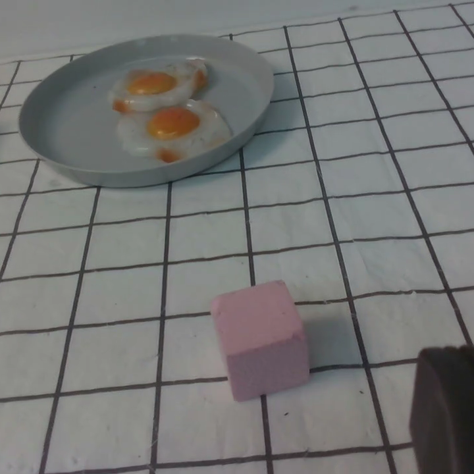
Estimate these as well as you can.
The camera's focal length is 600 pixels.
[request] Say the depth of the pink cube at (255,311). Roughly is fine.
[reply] Depth: 25 cm.
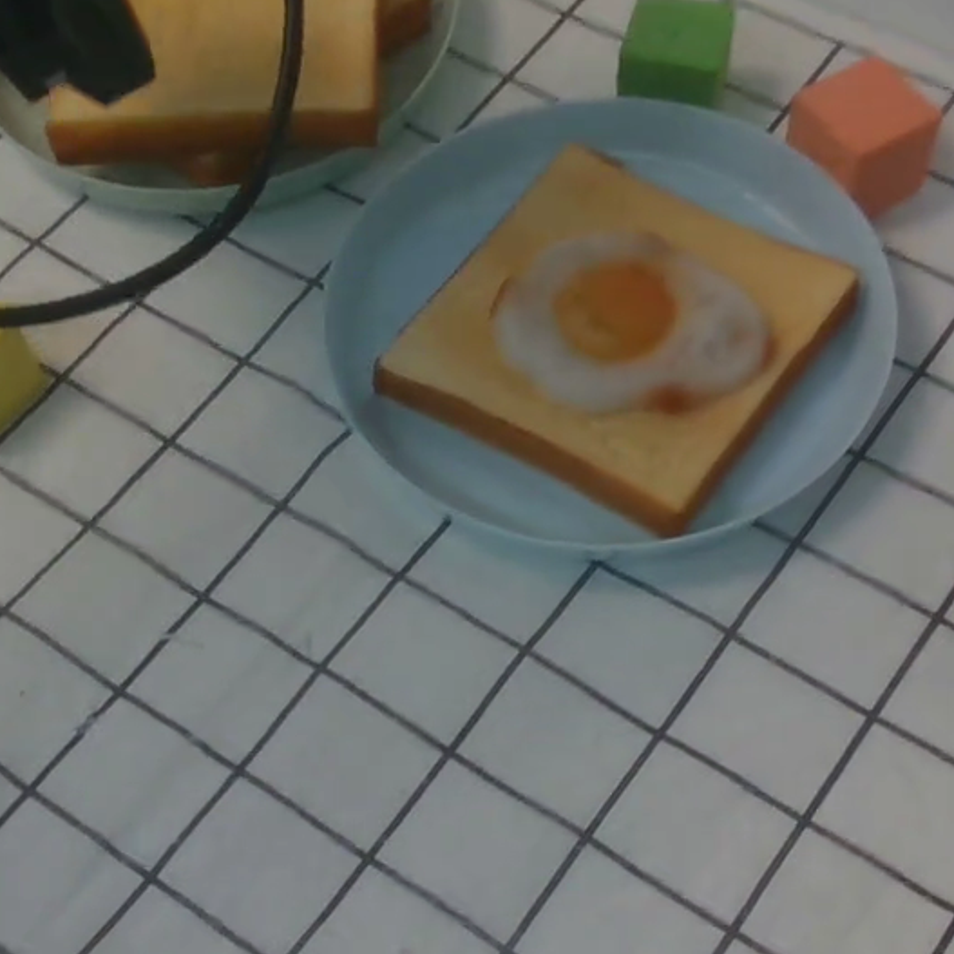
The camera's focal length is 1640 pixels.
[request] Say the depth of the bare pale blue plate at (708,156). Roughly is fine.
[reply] Depth: 59 cm.
